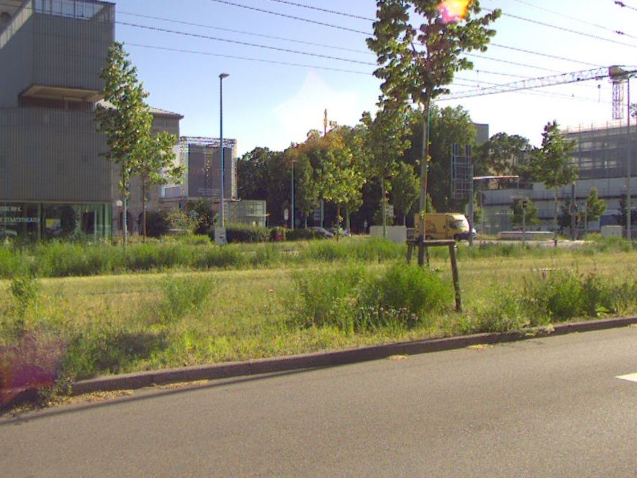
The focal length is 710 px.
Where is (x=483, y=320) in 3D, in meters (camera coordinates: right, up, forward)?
(1.95, -0.95, 9.08)

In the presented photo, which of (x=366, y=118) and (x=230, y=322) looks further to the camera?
(x=366, y=118)

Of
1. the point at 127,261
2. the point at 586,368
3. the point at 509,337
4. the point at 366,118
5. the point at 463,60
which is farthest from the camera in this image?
the point at 366,118

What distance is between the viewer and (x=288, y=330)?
8017 millimetres

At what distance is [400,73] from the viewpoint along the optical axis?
10942 mm

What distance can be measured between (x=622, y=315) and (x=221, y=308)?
5.60 metres

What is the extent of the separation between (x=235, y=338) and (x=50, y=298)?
11.0 feet

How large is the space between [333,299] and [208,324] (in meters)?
1.77

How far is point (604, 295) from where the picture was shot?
12022 mm

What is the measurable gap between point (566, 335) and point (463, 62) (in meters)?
4.05

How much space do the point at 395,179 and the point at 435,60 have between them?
4941 centimetres

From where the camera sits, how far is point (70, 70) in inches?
1457

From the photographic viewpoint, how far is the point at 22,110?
35.4 meters

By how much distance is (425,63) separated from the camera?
10650mm

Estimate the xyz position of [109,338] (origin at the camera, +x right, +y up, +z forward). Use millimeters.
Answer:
(-2116, -976, 6957)

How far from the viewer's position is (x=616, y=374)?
712cm

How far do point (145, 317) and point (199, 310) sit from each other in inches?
34.3

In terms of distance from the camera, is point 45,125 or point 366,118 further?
point 45,125

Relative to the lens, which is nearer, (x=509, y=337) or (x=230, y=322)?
(x=230, y=322)

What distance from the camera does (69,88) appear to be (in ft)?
130

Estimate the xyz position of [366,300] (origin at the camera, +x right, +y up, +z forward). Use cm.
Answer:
(56, -73, 905)

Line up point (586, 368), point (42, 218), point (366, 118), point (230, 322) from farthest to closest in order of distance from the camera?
point (42, 218)
point (366, 118)
point (230, 322)
point (586, 368)

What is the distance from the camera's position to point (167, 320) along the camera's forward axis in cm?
846
